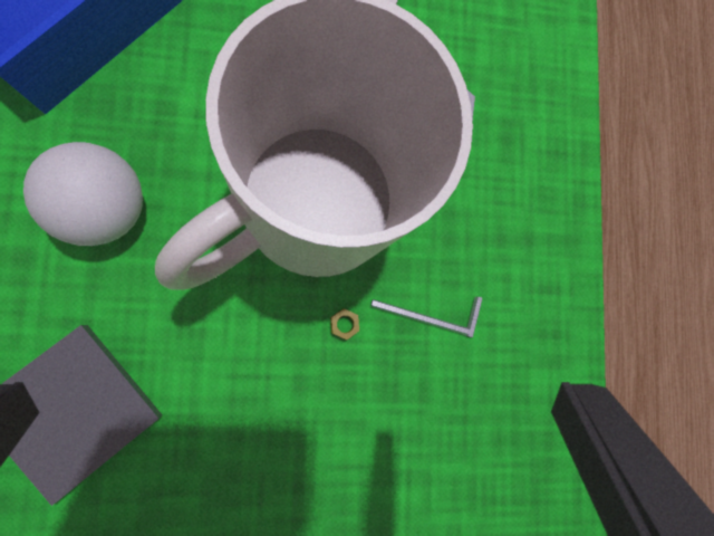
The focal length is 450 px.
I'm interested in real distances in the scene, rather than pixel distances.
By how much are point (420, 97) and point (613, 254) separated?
991 millimetres

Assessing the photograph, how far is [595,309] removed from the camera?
24.6 centimetres

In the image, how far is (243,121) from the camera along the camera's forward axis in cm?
16.8

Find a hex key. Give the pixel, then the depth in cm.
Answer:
[432, 319], 22.7 cm

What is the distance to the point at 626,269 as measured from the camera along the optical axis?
3.255ft

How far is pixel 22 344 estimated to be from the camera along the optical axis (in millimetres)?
200

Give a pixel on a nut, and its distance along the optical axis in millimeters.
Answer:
(354, 326), 217 millimeters

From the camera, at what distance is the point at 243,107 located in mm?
160

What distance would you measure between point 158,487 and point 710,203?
126.0 centimetres

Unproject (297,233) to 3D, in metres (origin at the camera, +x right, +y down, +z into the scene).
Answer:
(-0.016, -0.009, 0.124)

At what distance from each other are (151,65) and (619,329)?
3.389ft

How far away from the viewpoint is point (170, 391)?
208 mm

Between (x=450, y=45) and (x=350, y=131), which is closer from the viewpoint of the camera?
(x=350, y=131)

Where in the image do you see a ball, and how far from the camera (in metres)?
(83, 193), 0.172 metres

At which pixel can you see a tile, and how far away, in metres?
(77, 412), 0.194 metres

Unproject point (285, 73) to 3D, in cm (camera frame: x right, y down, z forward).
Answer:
(-2.6, -7.1, 16.6)

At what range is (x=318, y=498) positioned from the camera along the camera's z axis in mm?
213

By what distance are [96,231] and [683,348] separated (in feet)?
3.847

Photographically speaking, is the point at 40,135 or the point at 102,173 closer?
the point at 102,173

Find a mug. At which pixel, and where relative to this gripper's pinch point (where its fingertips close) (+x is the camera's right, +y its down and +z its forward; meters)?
[325,139], offset (-0.005, -0.089, 0.144)

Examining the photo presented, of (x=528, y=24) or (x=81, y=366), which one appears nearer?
(x=81, y=366)

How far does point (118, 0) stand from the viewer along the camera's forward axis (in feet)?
0.642
